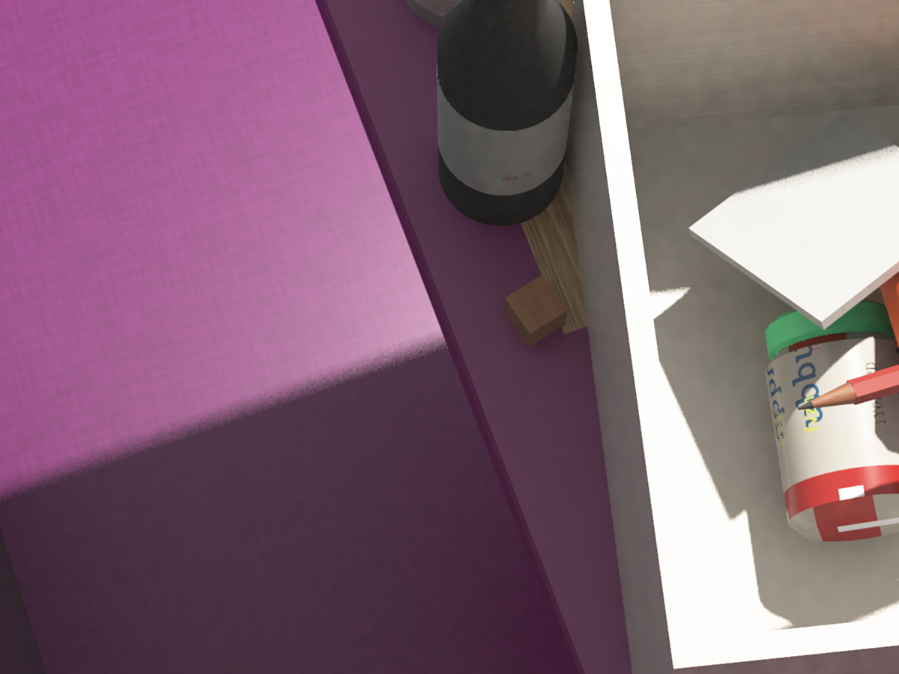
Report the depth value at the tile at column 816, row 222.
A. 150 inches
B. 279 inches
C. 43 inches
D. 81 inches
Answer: C
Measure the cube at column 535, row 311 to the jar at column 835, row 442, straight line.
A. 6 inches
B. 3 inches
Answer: A
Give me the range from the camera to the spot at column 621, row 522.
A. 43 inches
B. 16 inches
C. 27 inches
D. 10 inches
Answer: A
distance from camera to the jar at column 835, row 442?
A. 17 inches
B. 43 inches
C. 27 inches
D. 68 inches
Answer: B
